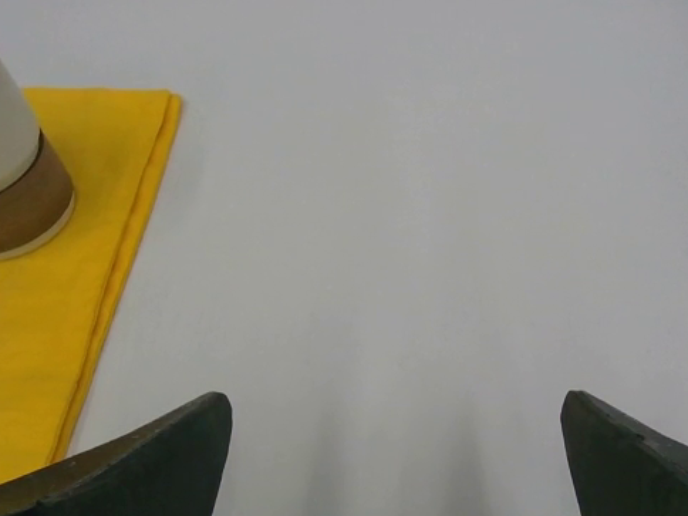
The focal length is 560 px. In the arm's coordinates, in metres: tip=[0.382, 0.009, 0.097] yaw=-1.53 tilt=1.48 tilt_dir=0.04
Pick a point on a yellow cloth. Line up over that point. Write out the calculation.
Yellow cloth: pixel (36, 312)
Going straight down, the gripper lands at: (392, 504)
Gap right in the picture ≈ -0.165 m
Gap up in the picture ≈ 0.084 m
Picture right, in the arm's axes = (cos(yaw), sin(yaw)) = (cos(-1.53), sin(-1.53)) = (0.041, -0.999)
Picture up, in the arm's axes = (-sin(yaw), cos(yaw)) = (0.999, 0.041)
Move = gap right · picture right + gap up · picture up = -0.165 · (0.041, -0.999) + 0.084 · (0.999, 0.041) = (0.077, 0.168) m
Goal = tip + move = (0.382, 0.009) + (0.077, 0.168) = (0.459, 0.177) m
Distance to move = √(0.077² + 0.168²) = 0.185 m
Lined up to begin with (within 0.02 m)? 0.185 ≥ 0.02, so no
